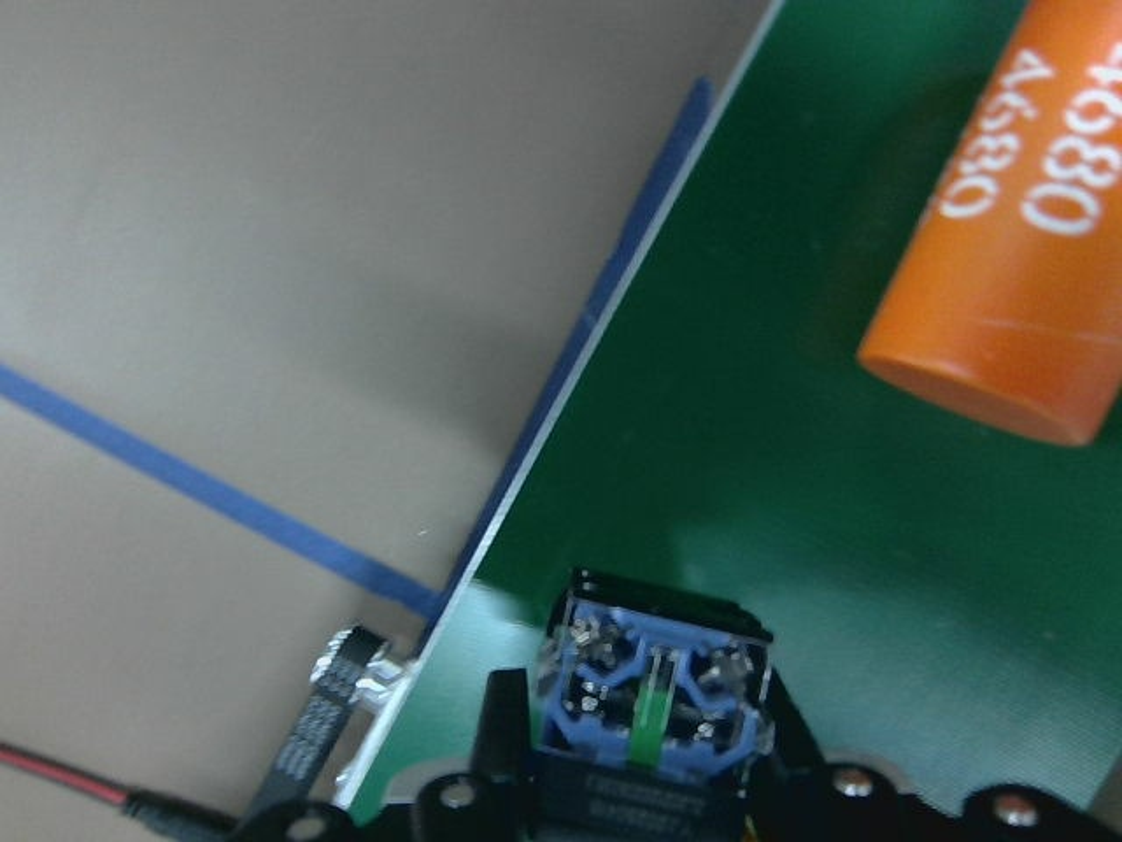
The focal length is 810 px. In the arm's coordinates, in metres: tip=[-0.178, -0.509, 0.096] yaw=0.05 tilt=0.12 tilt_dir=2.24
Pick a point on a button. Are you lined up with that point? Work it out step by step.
Button: at (653, 693)
Where the gripper would land: (628, 715)
Offset right in the image ≈ 0.005 m
Offset up in the image ≈ 0.012 m
Image right, in the arm's axes = (cos(yaw), sin(yaw)) = (cos(0.05), sin(0.05)) = (0.999, 0.050)
Image up, in the arm's axes = (-sin(yaw), cos(yaw)) = (-0.050, 0.999)
Move = offset right × image right + offset up × image up = 0.005 × (0.999, 0.050) + 0.012 × (-0.050, 0.999) = (0.004, 0.012) m
New position = tip + move = (-0.178, -0.509) + (0.004, 0.012) = (-0.174, -0.497) m
Distance to move = √(0.004² + 0.012²) = 0.013 m
Lined up (within 0.02 m)? 0.013 < 0.02, so yes
